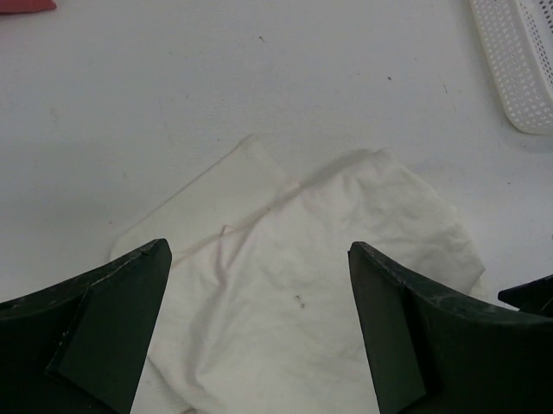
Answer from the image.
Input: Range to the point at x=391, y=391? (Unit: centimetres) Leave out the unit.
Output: 9.8
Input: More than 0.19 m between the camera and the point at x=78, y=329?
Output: No.
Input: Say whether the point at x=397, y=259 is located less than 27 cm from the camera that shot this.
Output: No.
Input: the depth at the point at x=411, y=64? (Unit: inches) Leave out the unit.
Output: 21.2
